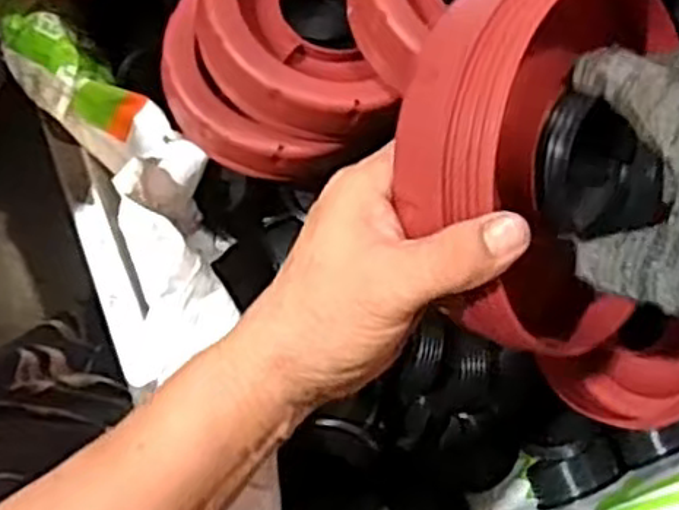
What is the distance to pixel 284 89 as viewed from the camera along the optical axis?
1.810ft

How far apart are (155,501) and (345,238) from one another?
11.1 cm

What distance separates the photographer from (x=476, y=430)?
687 mm

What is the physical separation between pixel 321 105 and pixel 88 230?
181 millimetres

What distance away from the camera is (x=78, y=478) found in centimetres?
33.1

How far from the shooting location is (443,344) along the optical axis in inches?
24.89

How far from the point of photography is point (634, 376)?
1.883 ft

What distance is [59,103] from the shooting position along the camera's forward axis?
0.612m

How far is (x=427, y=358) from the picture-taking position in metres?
0.632

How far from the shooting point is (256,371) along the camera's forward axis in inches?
12.76

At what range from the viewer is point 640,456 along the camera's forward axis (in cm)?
61.1

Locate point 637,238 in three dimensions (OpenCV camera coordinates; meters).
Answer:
(0.114, -0.005, 0.315)

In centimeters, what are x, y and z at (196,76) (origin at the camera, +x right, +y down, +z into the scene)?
(-9.3, -12.2, 60.2)

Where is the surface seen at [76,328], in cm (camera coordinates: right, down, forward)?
(-16.3, 4.4, 61.2)

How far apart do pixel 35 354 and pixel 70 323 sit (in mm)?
56

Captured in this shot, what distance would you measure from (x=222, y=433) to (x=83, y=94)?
1.191ft
